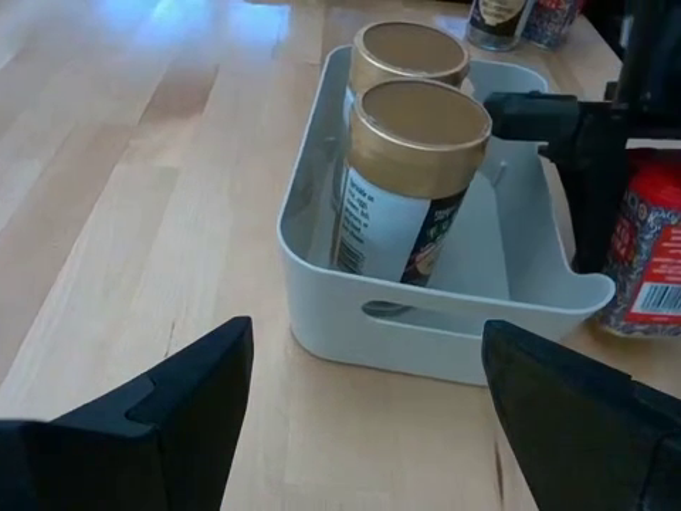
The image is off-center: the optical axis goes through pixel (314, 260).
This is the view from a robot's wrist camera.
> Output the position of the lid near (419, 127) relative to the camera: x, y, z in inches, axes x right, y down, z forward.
(1.7, -2.1, 7.3)
